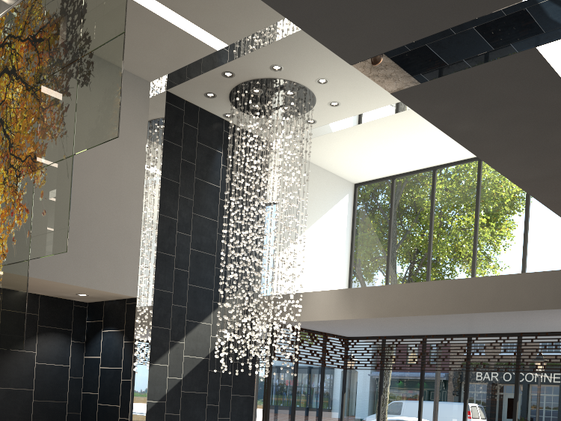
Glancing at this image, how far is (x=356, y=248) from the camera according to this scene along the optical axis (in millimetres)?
13500

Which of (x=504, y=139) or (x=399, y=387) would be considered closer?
(x=504, y=139)

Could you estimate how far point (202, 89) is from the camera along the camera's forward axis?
10.3 meters

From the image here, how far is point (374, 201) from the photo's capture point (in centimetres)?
1352

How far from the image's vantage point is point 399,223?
12984 millimetres

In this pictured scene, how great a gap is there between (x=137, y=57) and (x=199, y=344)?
4141 millimetres

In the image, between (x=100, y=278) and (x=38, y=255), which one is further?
(x=100, y=278)

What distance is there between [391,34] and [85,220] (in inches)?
275

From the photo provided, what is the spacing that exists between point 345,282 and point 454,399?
10.9ft

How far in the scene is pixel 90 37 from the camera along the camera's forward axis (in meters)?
4.06

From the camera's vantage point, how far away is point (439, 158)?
40.8 feet

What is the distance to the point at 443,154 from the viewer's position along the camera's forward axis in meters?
12.3

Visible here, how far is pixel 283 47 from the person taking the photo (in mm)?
9162

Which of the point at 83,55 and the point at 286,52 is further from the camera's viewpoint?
the point at 286,52

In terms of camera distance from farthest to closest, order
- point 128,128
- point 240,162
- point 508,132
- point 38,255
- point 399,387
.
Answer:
point 399,387 → point 240,162 → point 128,128 → point 38,255 → point 508,132

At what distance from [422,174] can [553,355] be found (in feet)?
14.0

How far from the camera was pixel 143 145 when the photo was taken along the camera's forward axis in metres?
9.90

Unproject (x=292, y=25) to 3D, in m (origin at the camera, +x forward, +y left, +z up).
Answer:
(8.68, -0.12, 2.13)

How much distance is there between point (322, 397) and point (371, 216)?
3766 mm

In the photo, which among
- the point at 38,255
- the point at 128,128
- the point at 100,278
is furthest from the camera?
the point at 128,128

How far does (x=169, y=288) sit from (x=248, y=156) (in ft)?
9.57

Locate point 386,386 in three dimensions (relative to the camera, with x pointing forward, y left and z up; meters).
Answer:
(12.15, -2.06, -3.29)

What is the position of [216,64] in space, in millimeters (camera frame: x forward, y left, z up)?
(9642, 887, 1899)
